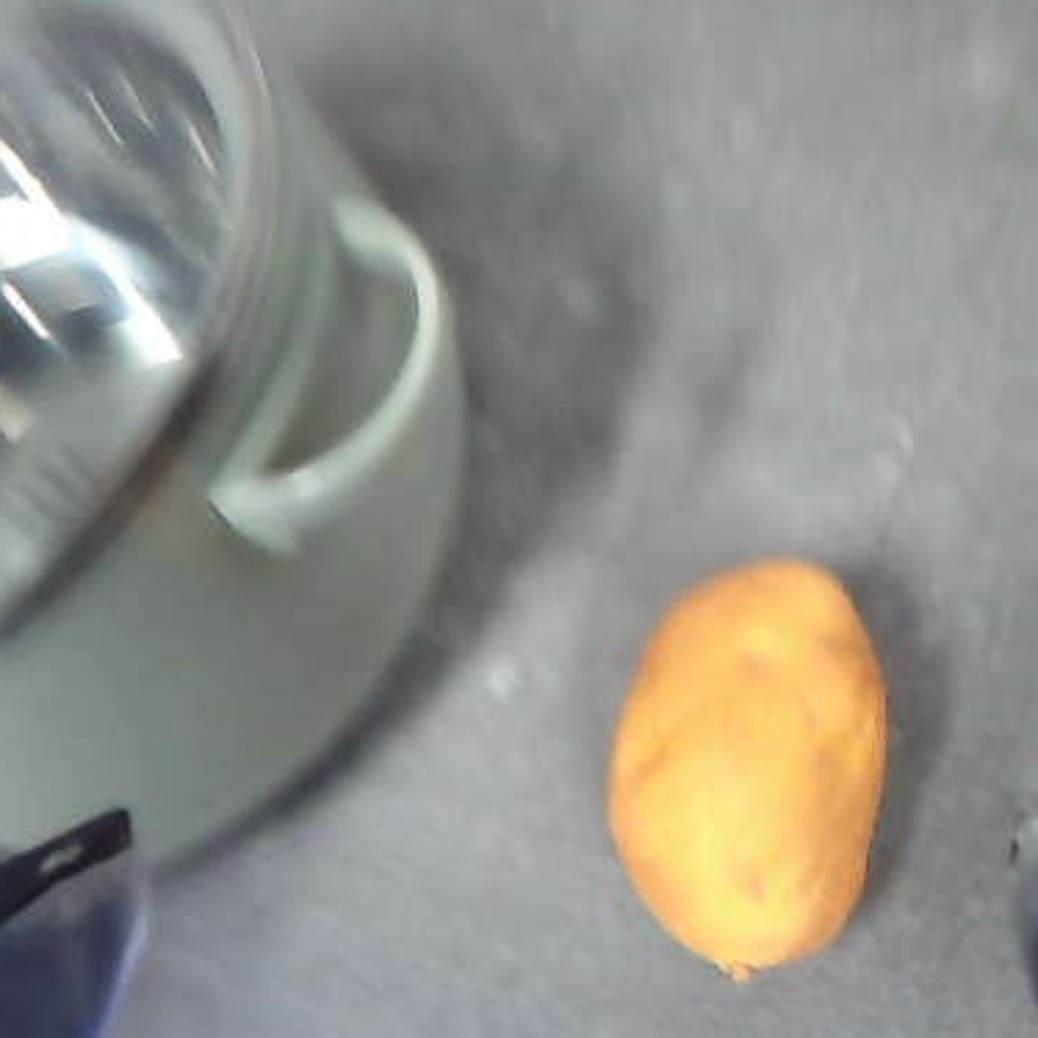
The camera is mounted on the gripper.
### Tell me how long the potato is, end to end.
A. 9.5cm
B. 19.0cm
A

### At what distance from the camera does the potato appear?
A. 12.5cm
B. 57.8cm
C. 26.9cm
C

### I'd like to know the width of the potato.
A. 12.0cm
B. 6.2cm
B

